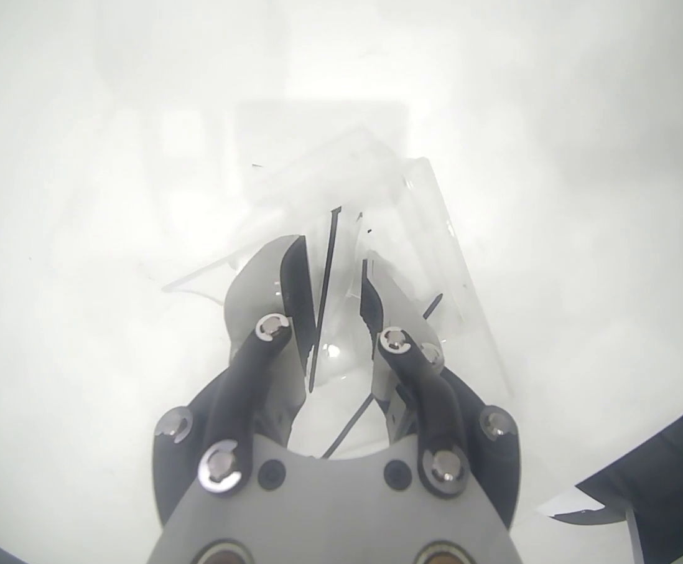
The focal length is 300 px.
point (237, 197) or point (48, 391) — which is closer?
point (237, 197)

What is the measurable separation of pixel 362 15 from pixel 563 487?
281 mm

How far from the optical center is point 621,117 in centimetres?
10.4

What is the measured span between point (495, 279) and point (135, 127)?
0.168 meters

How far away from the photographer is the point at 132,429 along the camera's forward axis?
0.191m

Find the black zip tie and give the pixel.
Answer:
(325, 289)

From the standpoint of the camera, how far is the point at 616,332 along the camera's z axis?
0.141 meters

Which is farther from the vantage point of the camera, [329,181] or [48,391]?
[48,391]

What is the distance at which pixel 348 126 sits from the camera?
0.368 ft

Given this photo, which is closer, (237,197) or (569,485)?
(237,197)

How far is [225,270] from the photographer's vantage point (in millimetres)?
140

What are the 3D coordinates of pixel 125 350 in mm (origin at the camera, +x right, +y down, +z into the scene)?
(-121, 38, 164)

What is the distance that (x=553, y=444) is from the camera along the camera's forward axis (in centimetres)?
17.2

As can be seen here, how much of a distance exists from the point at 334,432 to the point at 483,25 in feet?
0.670

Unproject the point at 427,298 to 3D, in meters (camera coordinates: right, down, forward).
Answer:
(0.040, 0.008, 0.139)

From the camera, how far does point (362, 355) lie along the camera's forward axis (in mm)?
154

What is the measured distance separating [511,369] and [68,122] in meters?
0.236

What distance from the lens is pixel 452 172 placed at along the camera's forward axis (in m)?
0.117
